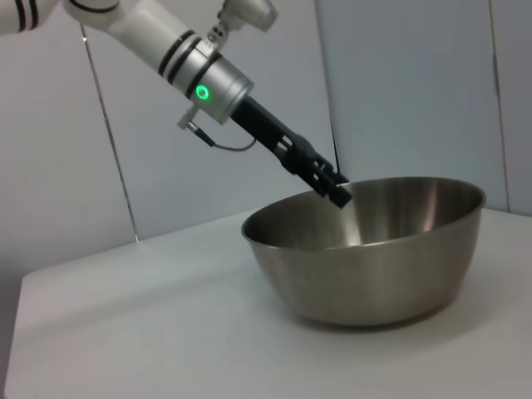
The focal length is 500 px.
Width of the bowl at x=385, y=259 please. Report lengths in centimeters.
18.8 centimeters.
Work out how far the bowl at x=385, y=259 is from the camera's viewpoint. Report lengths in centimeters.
39.5 centimeters.
